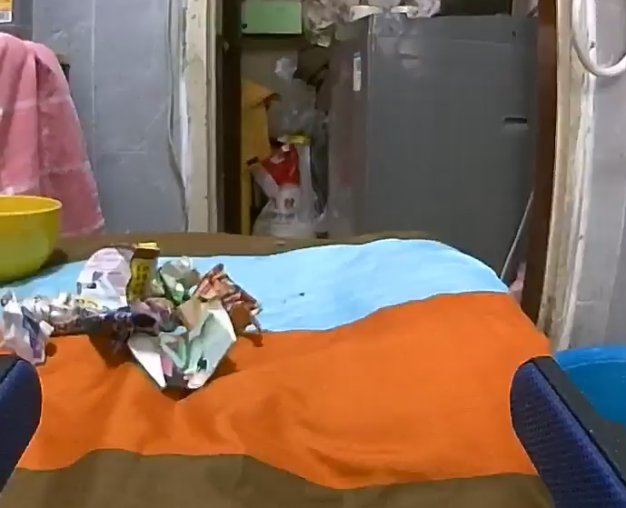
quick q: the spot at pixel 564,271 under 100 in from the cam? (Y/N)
Y

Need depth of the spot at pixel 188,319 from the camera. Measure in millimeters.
323 mm

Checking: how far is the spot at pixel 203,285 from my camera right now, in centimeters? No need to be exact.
43 cm

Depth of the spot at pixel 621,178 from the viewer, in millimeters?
986 mm

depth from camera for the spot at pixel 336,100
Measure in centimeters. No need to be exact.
162 cm

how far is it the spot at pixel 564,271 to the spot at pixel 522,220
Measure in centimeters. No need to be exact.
35 cm

